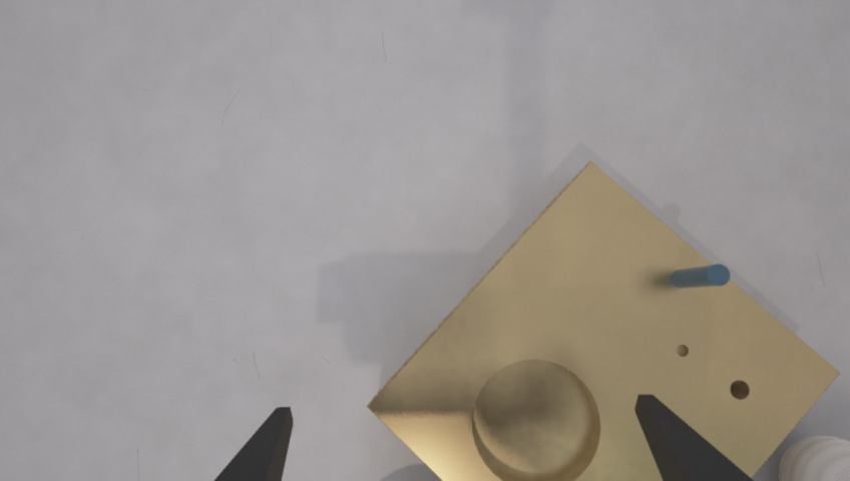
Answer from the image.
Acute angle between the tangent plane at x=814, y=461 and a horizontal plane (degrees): 65 deg
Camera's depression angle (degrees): 83 deg
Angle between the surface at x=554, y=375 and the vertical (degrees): 90 deg
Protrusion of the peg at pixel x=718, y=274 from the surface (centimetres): 3 centimeters
